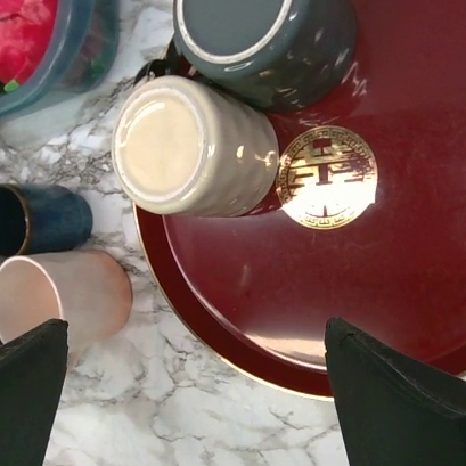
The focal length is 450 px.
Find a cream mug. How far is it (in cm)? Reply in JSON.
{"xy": [193, 152], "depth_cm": 26.0}
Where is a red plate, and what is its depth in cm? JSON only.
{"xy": [446, 251], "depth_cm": 27.6}
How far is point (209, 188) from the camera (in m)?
0.265
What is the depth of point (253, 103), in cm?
29.5
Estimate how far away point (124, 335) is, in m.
0.424
